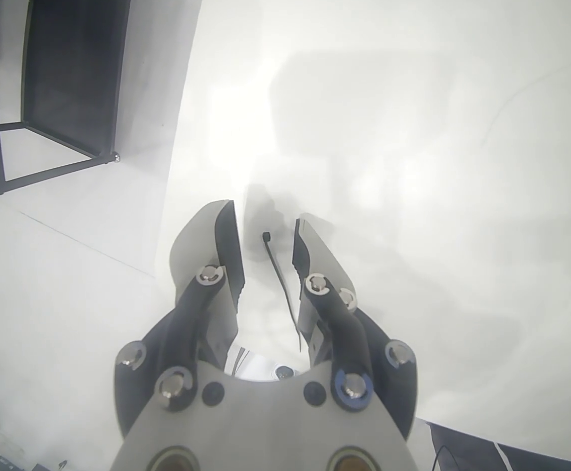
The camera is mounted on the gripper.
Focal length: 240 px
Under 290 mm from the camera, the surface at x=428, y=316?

Yes

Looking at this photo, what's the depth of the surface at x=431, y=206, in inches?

4.8

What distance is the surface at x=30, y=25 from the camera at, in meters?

0.614

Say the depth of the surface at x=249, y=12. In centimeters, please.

9.5

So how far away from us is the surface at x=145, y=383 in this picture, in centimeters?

6.3

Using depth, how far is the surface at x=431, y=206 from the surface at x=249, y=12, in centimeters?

12.3

